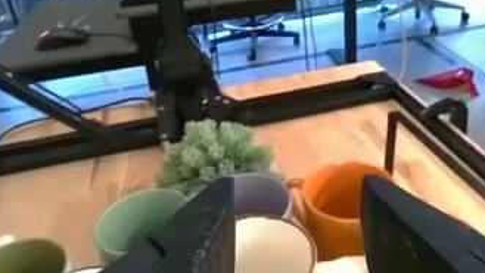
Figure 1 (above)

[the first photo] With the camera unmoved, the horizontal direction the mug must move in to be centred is right.
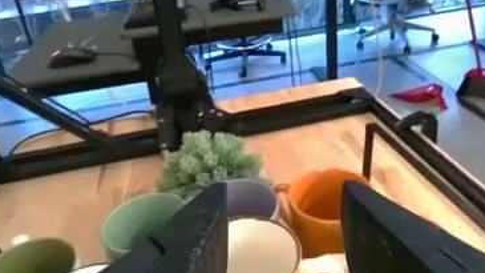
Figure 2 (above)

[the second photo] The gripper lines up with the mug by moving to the left.
